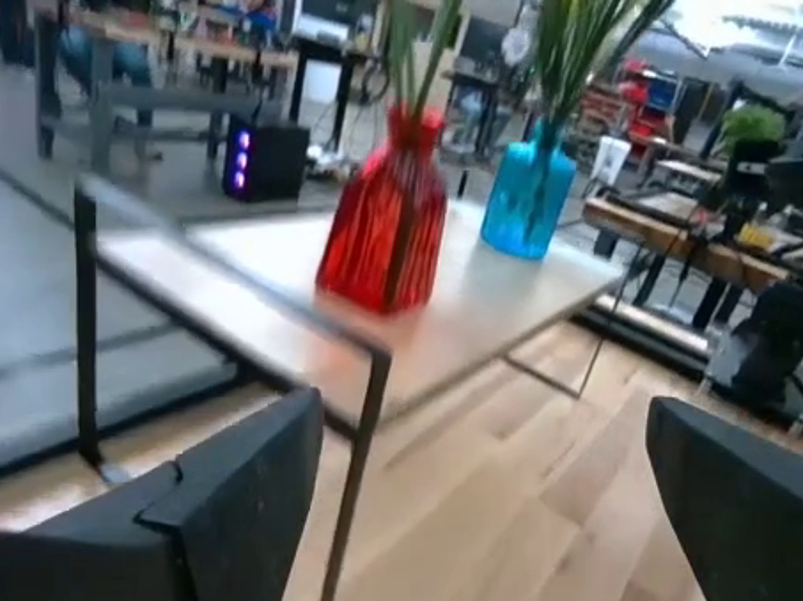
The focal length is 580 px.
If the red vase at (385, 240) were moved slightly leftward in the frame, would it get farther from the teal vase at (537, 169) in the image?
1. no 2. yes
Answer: 2
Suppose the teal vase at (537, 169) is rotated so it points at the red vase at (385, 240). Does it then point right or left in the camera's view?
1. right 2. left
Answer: 2
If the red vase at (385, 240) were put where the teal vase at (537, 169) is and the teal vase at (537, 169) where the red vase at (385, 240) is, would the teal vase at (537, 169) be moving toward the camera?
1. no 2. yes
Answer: 2
